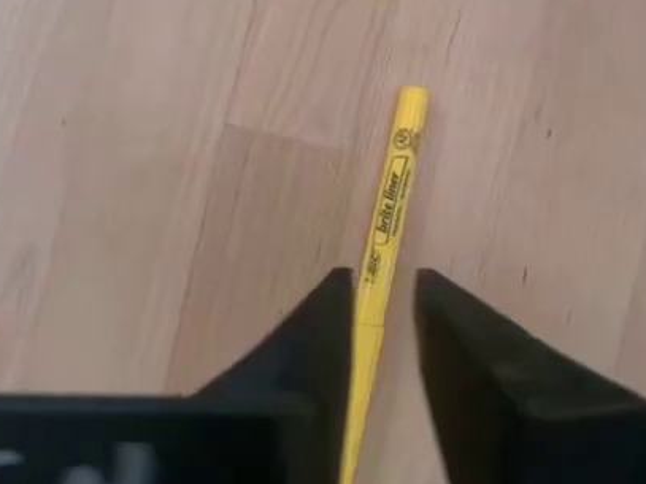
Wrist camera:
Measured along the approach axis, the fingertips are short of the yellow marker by 2.4 inches.
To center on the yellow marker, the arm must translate right.
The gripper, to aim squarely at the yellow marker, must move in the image up.
